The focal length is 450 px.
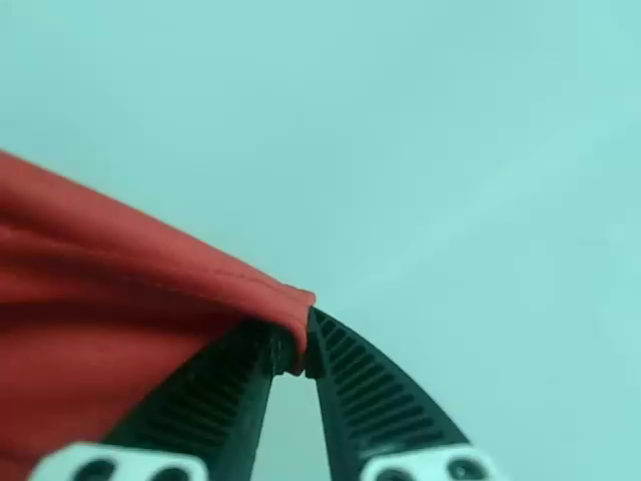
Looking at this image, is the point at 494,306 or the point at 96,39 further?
the point at 494,306

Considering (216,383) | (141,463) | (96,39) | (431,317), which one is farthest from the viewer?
(431,317)

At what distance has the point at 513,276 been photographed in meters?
0.347

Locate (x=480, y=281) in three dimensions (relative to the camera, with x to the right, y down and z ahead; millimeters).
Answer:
(115, 31, 347)

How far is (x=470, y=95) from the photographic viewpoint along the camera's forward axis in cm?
31.0

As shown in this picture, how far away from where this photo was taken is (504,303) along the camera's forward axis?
1.154 feet

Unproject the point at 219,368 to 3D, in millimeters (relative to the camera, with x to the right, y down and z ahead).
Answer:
(-25, 28, 101)

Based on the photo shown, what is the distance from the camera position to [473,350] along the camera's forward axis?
0.359 m

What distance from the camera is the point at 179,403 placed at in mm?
89

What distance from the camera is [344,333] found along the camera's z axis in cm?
11.7

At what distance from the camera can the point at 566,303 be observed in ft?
1.164

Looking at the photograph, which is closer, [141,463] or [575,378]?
[141,463]

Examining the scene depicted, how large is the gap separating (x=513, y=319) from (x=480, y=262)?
55 millimetres

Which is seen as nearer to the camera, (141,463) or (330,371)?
(141,463)

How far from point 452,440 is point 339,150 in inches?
9.57

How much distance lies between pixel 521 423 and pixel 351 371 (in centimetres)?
33.2

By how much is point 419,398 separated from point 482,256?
0.879 feet

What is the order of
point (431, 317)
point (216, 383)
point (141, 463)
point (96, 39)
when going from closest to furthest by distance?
point (141, 463) < point (216, 383) < point (96, 39) < point (431, 317)

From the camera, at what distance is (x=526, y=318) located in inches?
13.99

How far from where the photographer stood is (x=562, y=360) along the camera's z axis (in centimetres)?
36.3

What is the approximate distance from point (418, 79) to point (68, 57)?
0.715ft

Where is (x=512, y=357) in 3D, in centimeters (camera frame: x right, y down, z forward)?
(14.5, 9.3, 36.1)

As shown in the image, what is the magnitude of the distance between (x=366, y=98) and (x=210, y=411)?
251mm
